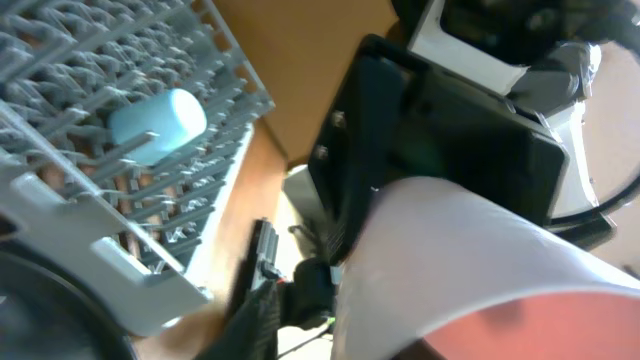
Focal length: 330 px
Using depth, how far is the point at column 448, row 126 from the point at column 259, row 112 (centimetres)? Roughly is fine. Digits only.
59
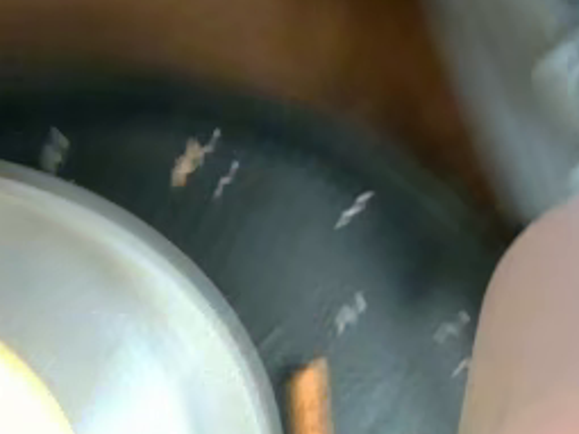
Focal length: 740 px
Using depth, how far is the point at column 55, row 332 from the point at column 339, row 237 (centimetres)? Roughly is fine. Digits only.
9
